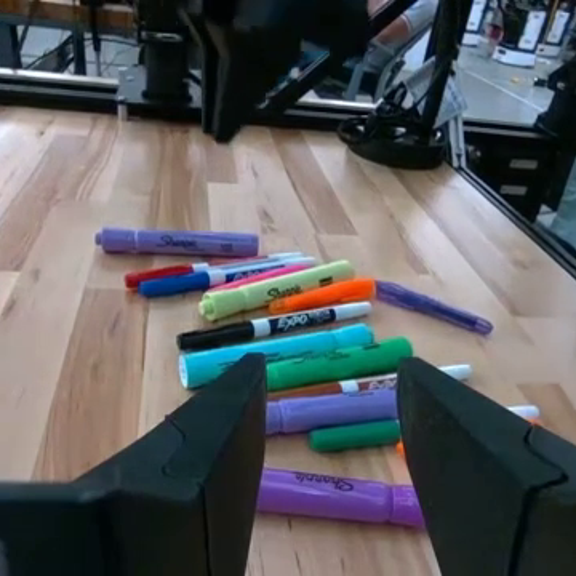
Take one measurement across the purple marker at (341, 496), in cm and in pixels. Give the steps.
Physical size ≈ 1.7 cm
Opposite edges: (339, 518), (344, 479)
Apparent size = √((344 − 339)² + (518 − 479)²) = 39 px
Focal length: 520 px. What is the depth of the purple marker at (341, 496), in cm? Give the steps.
Distance from the camera = focal length × physical size ÷ apparent size = 520 × 1.7 ÷ 39 = 22.7 cm
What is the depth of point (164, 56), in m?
0.649
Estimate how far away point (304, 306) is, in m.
0.367
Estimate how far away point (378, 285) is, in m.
0.395
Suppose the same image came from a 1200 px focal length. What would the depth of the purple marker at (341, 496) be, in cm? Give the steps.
Distance from the camera = focal length × physical size ÷ apparent size = 1200 × 1.7 ÷ 39 = 52.3 cm
